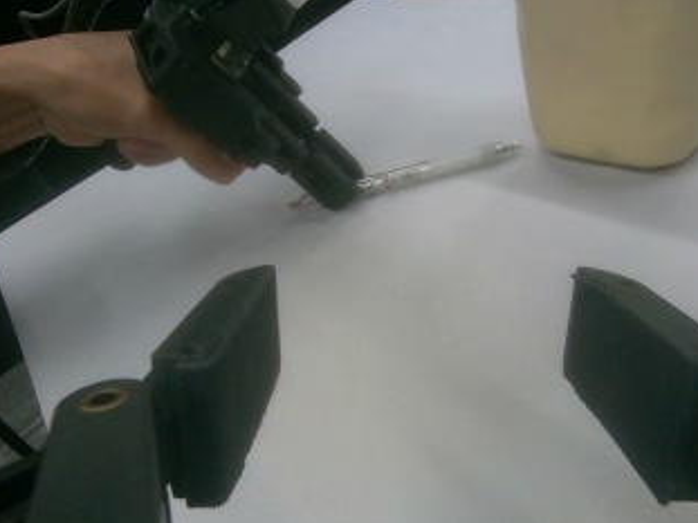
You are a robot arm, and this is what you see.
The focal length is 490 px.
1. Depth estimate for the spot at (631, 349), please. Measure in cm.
about 7.7 cm
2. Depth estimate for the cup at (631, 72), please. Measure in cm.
about 19.7 cm
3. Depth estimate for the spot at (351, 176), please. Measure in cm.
about 30.6 cm
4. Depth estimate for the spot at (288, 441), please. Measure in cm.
about 20.3 cm
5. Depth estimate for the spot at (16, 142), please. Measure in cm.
about 27.8 cm
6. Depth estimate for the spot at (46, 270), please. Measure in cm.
about 39.0 cm
